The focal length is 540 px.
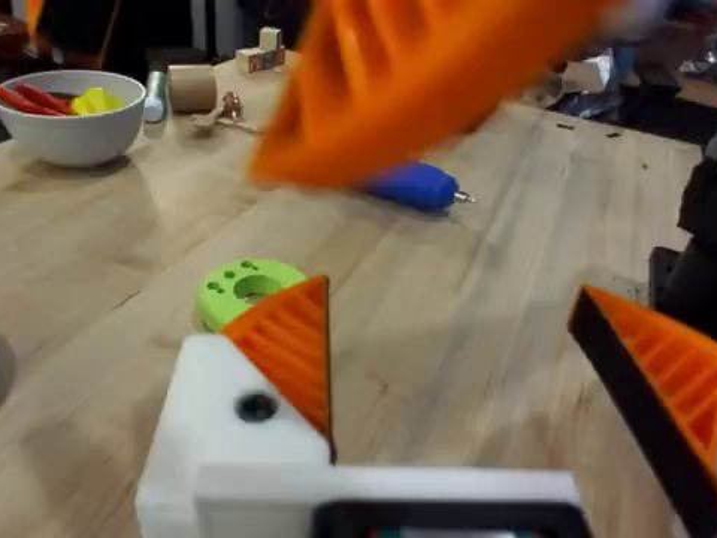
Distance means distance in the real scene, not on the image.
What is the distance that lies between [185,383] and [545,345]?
36.2 centimetres

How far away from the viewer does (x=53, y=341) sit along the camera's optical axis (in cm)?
37.3

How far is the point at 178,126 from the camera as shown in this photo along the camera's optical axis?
27.79 inches

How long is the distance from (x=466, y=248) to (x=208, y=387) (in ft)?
1.44

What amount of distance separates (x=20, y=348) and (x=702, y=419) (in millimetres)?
389

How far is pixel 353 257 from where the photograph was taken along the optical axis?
19.85 inches

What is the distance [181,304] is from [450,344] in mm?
213

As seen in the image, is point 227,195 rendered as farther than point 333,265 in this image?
Yes

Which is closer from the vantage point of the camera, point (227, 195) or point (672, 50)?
point (227, 195)

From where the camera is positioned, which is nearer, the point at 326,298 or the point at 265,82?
the point at 326,298

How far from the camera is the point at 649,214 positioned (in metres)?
0.66

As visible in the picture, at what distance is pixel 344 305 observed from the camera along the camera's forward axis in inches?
17.62

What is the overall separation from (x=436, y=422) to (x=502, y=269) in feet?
0.67

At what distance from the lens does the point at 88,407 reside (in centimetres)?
33.3

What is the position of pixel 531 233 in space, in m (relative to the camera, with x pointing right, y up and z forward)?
(0.180, 0.037, 0.582)

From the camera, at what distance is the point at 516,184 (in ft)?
2.23

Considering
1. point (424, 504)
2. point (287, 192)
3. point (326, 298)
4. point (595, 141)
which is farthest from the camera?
point (595, 141)

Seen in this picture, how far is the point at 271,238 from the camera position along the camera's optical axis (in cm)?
51.5

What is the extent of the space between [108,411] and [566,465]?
289 millimetres

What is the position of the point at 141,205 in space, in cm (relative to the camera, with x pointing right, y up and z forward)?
(-21.8, 6.4, 53.4)

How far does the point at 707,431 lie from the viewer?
153mm

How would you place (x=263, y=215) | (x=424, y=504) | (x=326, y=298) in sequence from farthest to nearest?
1. (x=263, y=215)
2. (x=326, y=298)
3. (x=424, y=504)

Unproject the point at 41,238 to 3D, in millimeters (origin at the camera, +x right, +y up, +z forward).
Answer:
(-284, 27, 470)
